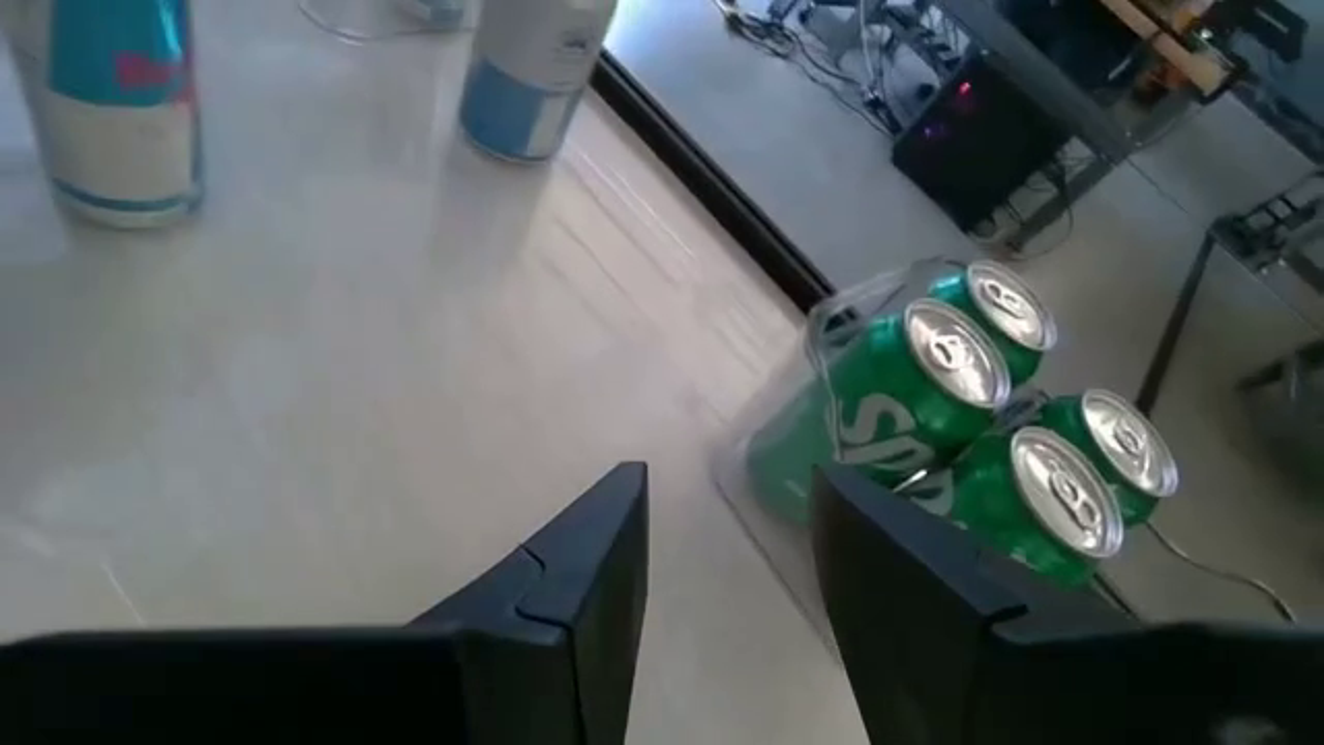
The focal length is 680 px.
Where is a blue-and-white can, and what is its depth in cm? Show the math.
Position in the image: (540, 34)
Opposite edges: (472, 55), (584, 86)
Span in the image = √((584 − 472)² + (86 − 55)²) = 116 px
Actual span ≈ 6.3 cm
Depth = focal length × actual span / span in the image = 680 × 6.3 / 116 = 36.9 cm
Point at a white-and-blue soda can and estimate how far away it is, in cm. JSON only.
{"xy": [104, 50], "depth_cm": 23.0}
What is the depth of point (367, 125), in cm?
38.1
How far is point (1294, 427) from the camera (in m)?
2.940
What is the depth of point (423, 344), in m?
0.318
